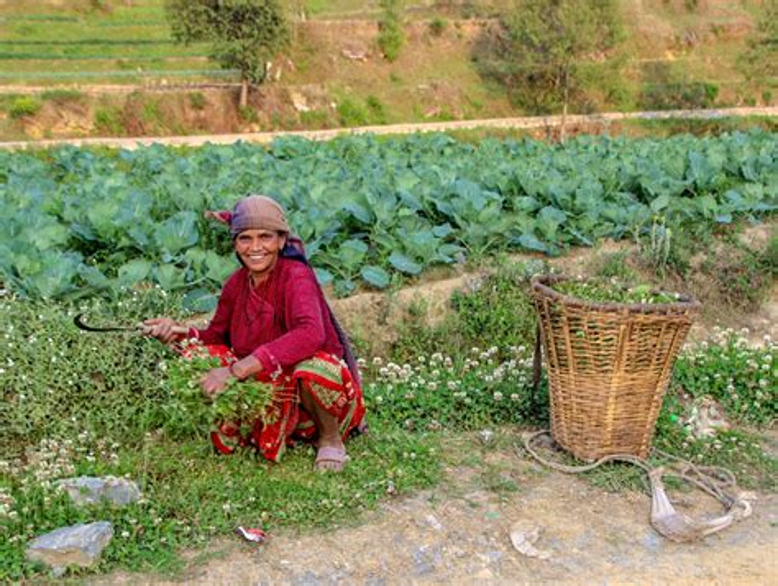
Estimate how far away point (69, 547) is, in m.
2.969
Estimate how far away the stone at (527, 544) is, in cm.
332.2
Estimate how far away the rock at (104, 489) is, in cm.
327.1
